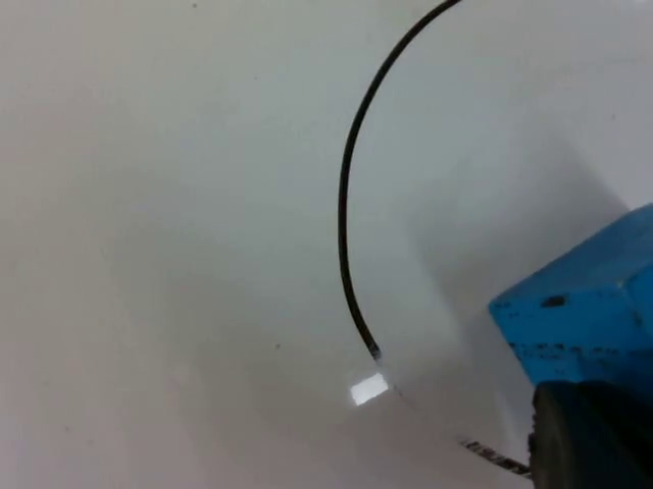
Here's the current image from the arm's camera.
Looking at this photo, what's the depth of the blue cube at pixel <586, 311>? Answer: 0.114 m
Say which is more distant from the camera: point <320, 220> or point <576, 29>. Answer: point <576, 29>
What's the spatial distance between the blue cube at pixel <586, 311> and point <355, 363>? Answer: 0.054 m
